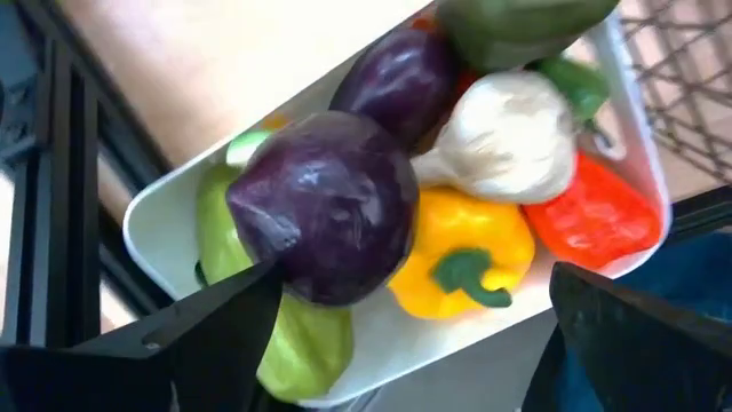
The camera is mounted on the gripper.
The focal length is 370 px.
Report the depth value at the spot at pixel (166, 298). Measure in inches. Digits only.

10

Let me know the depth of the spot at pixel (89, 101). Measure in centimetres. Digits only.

18

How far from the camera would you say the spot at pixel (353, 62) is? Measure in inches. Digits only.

6

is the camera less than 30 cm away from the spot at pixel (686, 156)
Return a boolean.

true

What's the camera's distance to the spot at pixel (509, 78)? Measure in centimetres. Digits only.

12

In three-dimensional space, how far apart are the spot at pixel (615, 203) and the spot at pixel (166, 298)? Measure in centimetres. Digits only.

27

